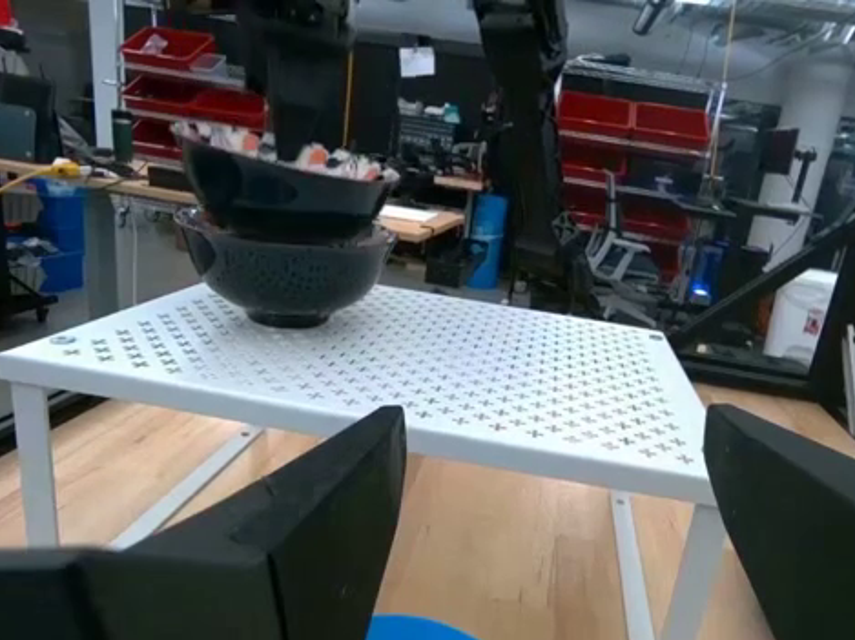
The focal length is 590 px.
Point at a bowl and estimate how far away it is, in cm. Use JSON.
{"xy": [290, 281], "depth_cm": 29.9}
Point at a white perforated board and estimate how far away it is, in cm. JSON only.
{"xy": [536, 392], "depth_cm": 29.1}
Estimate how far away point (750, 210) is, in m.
3.33
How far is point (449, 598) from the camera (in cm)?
33.8
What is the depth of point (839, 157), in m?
3.53
